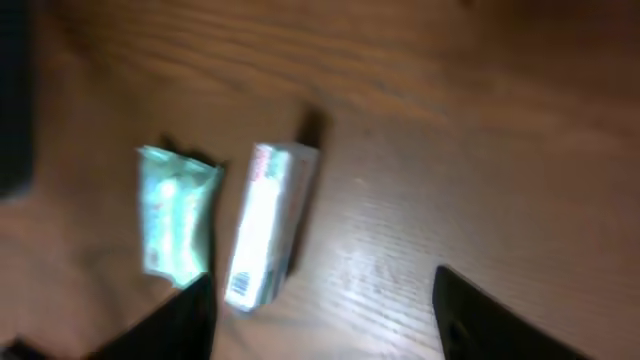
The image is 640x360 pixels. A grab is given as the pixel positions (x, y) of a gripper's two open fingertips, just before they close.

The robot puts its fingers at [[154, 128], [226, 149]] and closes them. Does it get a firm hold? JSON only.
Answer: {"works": false, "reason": "misses"}

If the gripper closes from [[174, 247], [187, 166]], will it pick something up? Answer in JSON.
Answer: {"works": false, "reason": "too_narrow"}

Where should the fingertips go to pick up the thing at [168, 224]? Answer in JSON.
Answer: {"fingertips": [[148, 143], [215, 206]]}

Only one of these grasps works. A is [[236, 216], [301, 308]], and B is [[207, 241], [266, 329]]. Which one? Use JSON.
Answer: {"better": "A", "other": "slips"}

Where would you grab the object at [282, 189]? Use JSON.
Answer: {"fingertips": [[238, 199], [317, 252]]}

